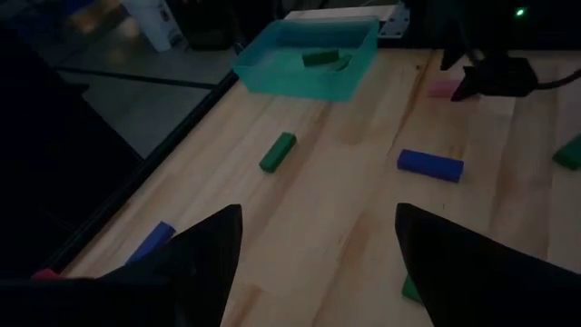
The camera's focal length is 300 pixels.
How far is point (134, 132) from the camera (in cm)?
226.1
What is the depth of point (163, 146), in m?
0.568
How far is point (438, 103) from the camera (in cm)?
46.6
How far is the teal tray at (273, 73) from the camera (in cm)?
60.7
